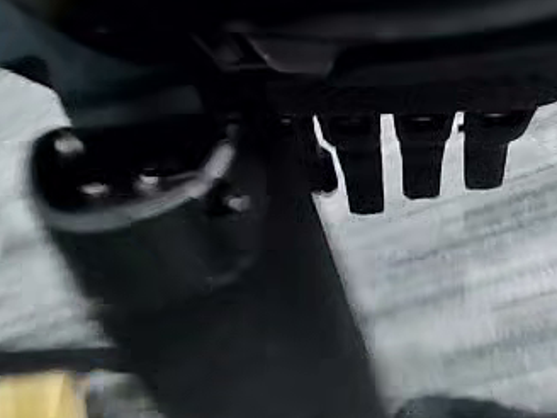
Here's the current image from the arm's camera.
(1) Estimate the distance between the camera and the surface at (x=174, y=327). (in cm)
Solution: about 6.8 centimeters
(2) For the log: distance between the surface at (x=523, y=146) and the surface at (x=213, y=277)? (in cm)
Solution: about 48.3 centimeters
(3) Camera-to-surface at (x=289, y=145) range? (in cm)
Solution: about 6.8 centimeters
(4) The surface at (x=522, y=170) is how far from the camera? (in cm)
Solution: about 47.1 centimeters
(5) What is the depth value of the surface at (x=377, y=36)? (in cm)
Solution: about 5.1 centimeters
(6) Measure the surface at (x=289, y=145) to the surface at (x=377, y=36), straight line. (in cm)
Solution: about 2.1 centimeters
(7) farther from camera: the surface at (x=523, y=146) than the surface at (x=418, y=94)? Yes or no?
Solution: yes
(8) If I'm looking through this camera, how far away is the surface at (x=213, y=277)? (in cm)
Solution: about 6.4 centimeters
